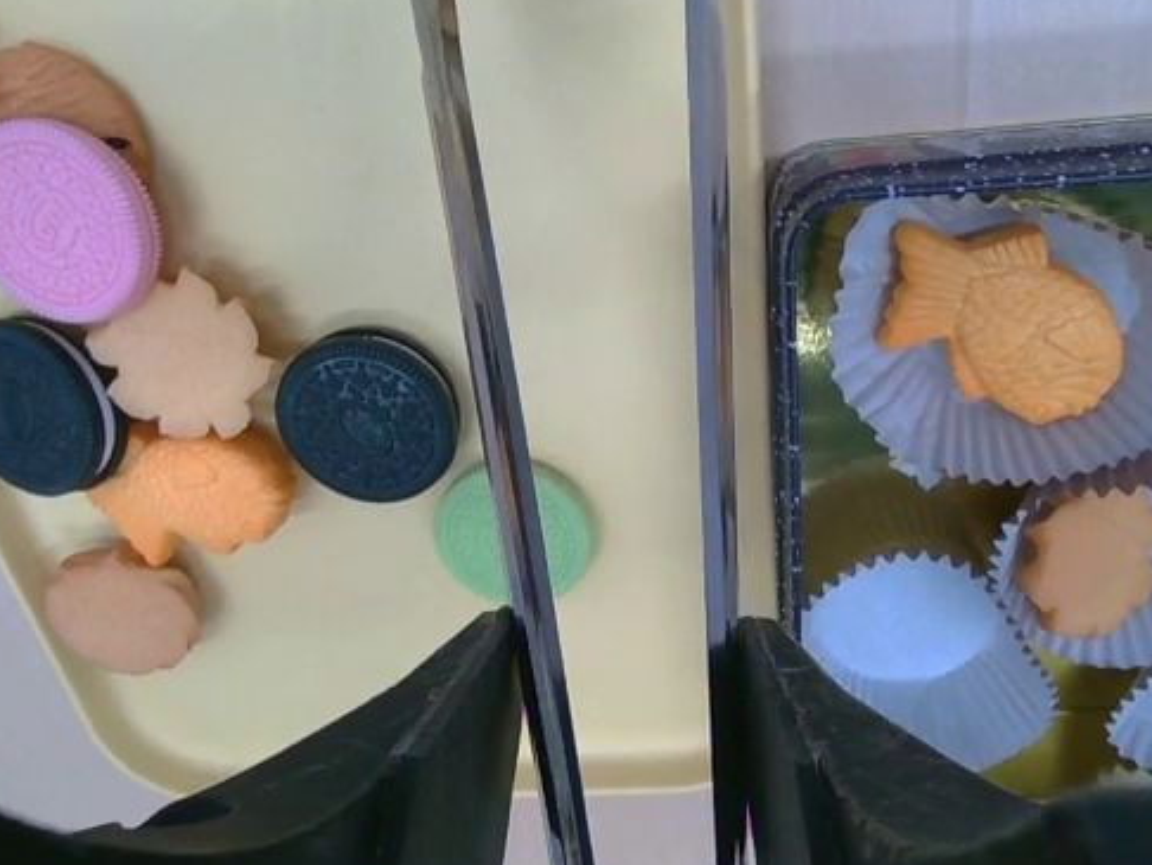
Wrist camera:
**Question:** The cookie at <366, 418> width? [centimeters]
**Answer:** 4.7 cm

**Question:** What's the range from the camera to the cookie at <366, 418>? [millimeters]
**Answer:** 235 mm

